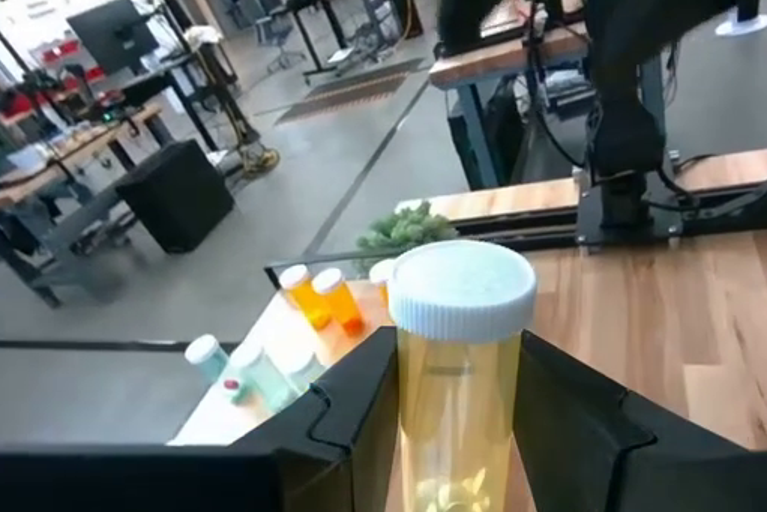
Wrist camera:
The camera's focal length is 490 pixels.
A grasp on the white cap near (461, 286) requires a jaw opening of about 2.6 cm.
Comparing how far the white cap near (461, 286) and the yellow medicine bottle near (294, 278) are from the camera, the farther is the yellow medicine bottle.
